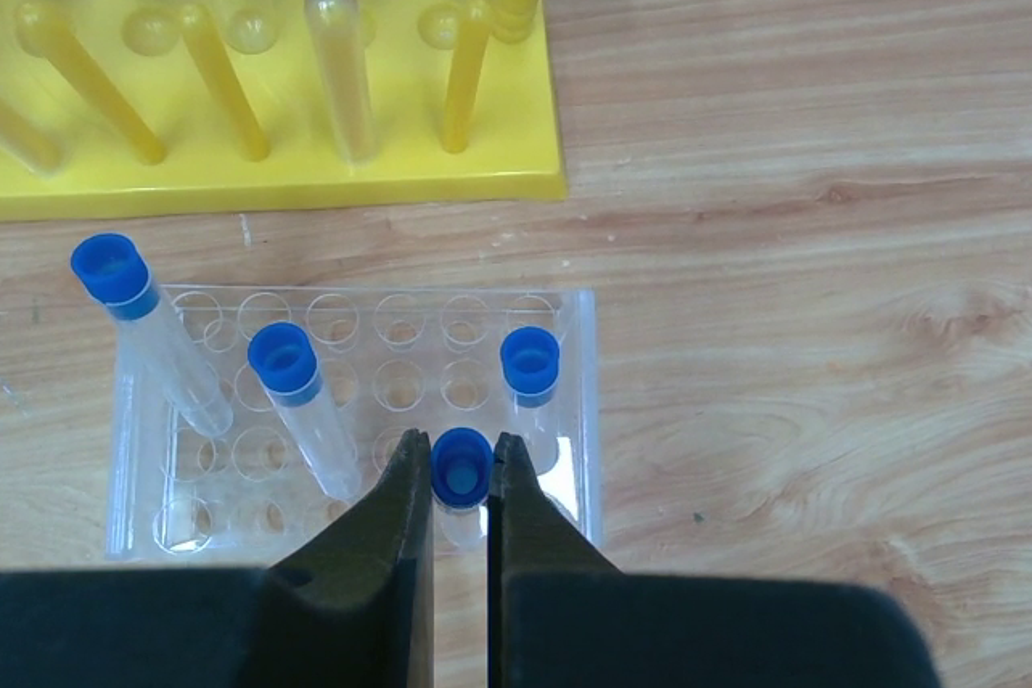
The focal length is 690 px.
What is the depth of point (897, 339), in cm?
24.9
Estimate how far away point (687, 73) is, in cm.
25.7
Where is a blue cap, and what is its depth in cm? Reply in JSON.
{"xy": [460, 455], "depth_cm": 13.0}
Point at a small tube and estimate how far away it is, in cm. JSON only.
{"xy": [110, 267], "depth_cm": 14.2}
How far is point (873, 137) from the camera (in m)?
0.26
